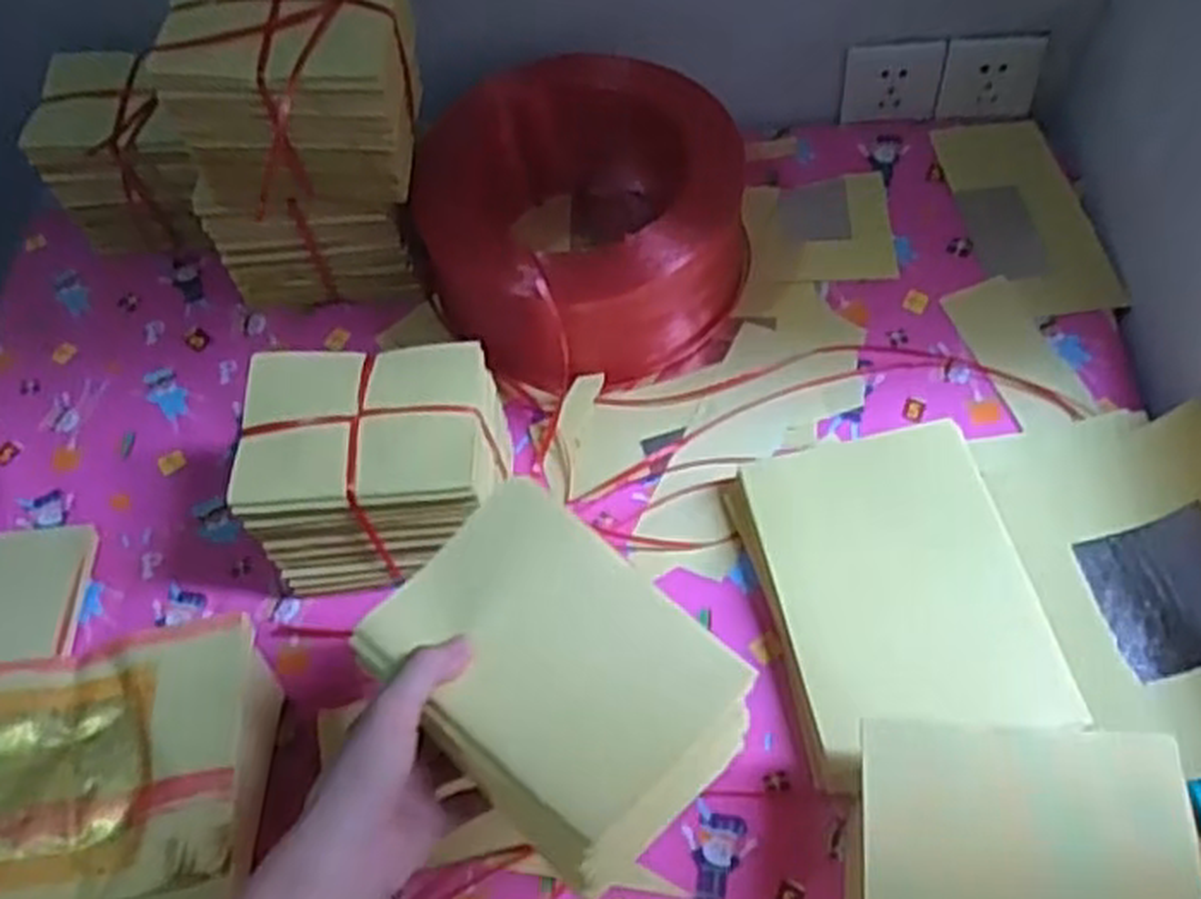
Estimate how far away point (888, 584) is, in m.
0.65
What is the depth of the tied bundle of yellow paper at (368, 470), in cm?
71.6
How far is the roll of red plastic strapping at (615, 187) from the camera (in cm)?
81.8
